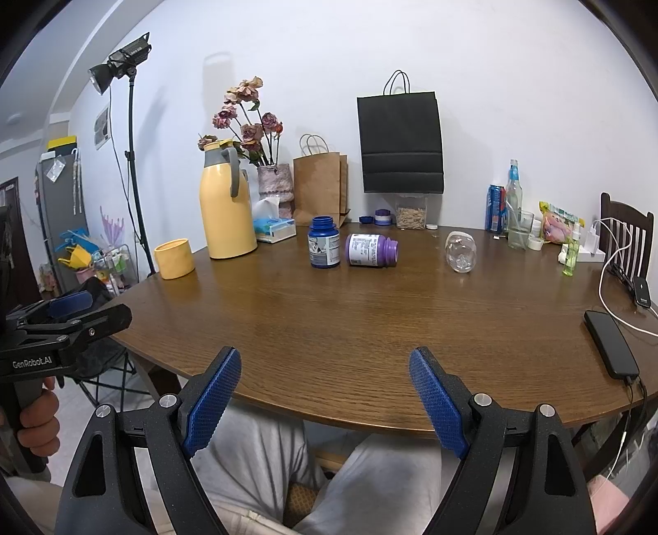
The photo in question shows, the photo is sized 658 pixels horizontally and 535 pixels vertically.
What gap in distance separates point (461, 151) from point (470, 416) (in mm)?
888

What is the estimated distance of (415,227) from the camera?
76.7cm

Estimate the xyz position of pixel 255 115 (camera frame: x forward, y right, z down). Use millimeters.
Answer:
(853, -287, -671)

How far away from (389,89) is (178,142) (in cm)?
104.4

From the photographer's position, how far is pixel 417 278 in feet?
1.445

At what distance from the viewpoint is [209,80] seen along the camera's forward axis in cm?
82.4

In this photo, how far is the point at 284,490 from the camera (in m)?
0.277

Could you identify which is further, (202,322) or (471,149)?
(471,149)

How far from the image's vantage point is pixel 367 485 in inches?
9.49

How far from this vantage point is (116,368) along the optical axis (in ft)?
3.367

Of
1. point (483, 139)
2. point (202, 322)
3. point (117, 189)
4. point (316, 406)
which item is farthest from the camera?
point (117, 189)

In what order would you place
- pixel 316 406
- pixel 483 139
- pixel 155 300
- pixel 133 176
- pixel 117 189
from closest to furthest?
pixel 316 406
pixel 155 300
pixel 483 139
pixel 133 176
pixel 117 189

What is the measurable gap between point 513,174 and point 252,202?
97.0 cm

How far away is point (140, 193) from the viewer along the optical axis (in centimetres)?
125.2

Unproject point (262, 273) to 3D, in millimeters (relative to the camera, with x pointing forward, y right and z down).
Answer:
(516, -132, -11)

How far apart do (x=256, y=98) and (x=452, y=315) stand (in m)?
0.753

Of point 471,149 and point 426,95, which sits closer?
point 426,95

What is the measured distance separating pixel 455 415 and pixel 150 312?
1.610 ft

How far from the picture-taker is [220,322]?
35.1cm

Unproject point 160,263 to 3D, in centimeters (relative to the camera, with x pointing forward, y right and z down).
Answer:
(51.3, -39.6, -3.6)

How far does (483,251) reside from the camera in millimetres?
553

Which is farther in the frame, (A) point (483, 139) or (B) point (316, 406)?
(A) point (483, 139)

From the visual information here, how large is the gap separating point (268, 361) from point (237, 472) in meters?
0.181
